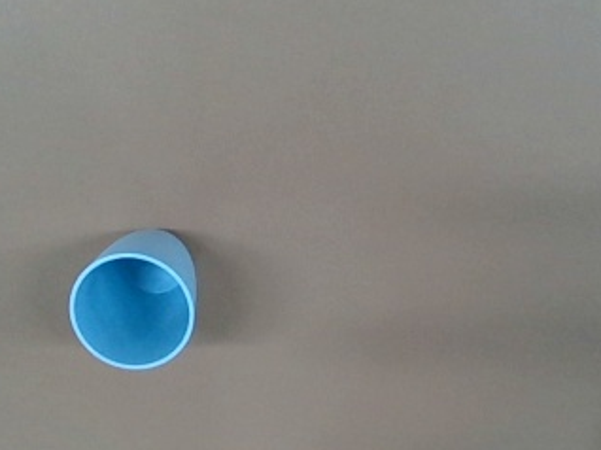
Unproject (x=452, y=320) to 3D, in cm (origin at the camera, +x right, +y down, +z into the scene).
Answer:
(11.8, 7.5, 57.4)

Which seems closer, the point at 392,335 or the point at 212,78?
the point at 212,78

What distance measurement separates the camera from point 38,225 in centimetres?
53.9

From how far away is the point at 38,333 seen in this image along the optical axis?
0.560 meters

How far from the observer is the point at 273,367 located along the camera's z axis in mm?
578

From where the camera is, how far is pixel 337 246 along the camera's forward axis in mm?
555

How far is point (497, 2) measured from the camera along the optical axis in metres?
0.517

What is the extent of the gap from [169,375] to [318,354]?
4.77 inches

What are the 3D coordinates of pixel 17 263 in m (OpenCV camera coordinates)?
(-0.215, 0.029, 0.545)

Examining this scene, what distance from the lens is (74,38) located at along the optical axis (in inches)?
19.97

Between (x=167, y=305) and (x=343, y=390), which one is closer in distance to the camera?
(x=167, y=305)

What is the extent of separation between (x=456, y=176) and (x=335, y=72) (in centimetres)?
11.5

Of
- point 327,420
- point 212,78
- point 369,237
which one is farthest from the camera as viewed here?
point 327,420

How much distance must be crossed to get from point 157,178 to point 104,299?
0.098 meters

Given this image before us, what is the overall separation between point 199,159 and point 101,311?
0.427 ft

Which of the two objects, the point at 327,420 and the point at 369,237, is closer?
the point at 369,237

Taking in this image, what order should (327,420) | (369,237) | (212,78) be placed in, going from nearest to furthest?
1. (212,78)
2. (369,237)
3. (327,420)

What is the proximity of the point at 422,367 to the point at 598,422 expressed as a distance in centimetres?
15.9

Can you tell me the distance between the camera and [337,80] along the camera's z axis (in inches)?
20.64

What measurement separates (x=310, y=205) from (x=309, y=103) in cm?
7.3

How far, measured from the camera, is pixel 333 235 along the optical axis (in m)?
0.552

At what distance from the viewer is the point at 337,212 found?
1.797 ft

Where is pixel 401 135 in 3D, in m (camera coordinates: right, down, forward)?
(0.071, -0.062, 0.536)
